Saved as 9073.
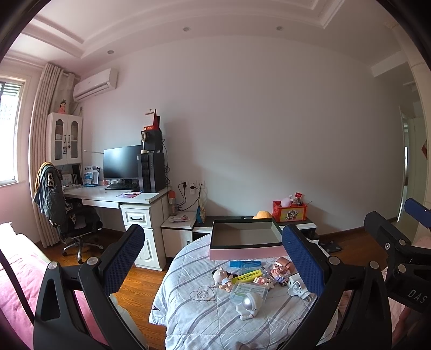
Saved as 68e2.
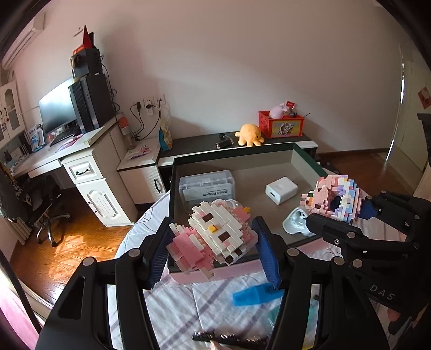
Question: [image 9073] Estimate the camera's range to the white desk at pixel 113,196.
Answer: around 1.33 m

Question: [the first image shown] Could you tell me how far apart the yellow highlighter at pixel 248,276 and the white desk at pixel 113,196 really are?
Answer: around 1.38 m

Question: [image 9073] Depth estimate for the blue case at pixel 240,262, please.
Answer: around 0.48 m

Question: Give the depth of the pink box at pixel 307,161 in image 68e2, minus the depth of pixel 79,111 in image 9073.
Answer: -1.50 m

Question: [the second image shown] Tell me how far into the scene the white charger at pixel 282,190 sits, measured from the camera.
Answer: around 0.28 m

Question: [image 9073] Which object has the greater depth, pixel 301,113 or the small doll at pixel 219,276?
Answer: pixel 301,113

